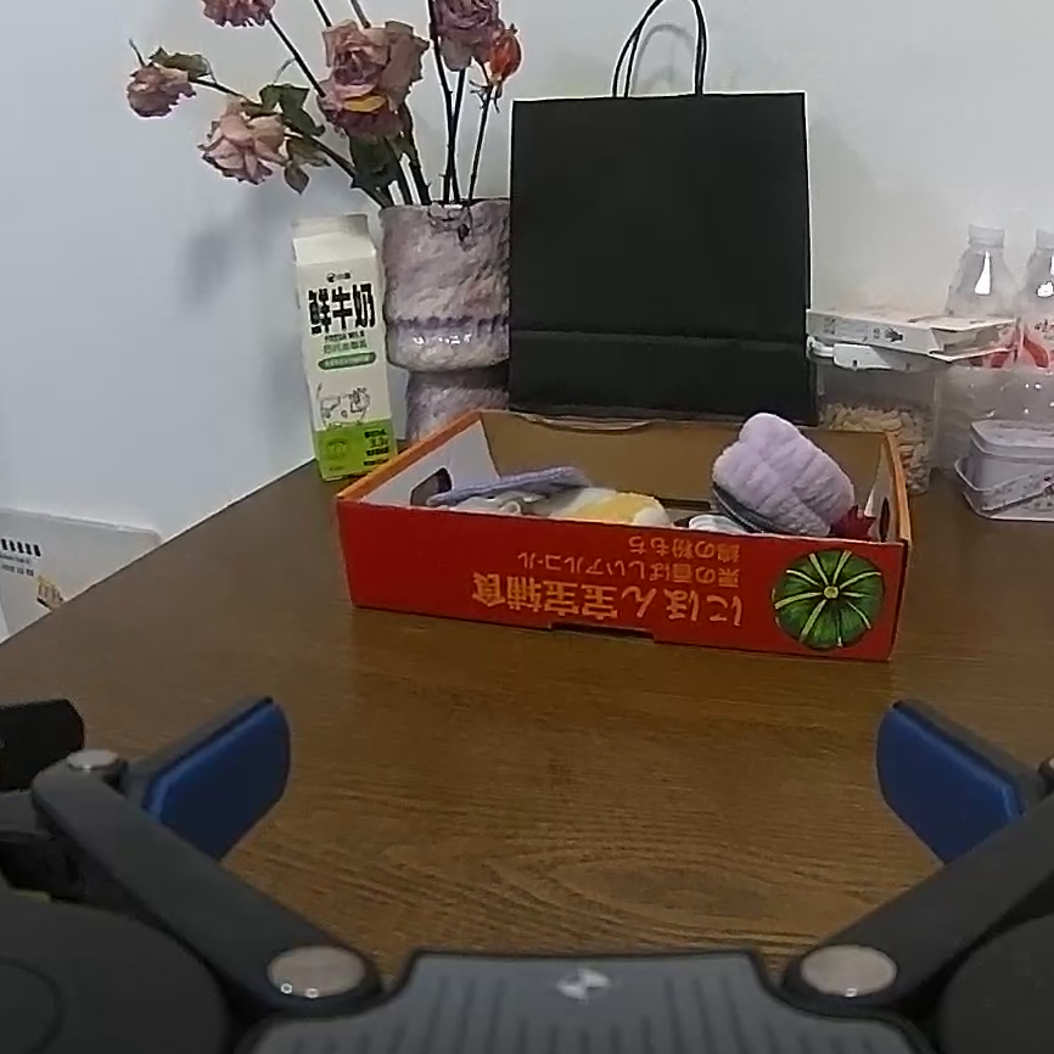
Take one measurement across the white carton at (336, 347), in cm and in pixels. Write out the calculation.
Physical size ≈ 7.4 cm
Endpoints: (303, 350), (384, 343)
Size in the image = √((384 - 303)² + (350 - 343)²) = 81 px
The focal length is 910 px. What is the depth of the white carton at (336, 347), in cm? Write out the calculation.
Depth = focal length × physical size / size in the image = 910 × 7.4 / 81 = 83.1 cm
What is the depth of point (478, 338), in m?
0.792
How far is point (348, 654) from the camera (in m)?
0.503
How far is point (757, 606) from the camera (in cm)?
48.2
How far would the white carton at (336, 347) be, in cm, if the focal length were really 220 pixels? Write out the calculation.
Depth = focal length × physical size / size in the image = 220 × 7.4 / 81 = 20.1 cm
